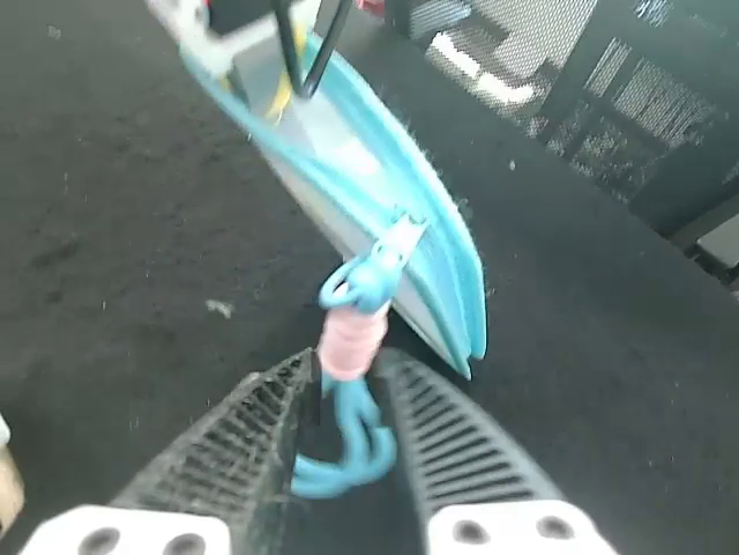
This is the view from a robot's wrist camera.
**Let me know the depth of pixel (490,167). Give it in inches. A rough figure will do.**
17 inches

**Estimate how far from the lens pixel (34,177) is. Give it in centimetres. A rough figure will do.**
35 centimetres

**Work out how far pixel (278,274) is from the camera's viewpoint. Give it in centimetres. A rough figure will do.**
34 centimetres

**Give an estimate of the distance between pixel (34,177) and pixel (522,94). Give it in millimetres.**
445 millimetres

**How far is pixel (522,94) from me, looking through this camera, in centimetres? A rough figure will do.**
54 centimetres

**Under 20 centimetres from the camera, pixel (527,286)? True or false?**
false

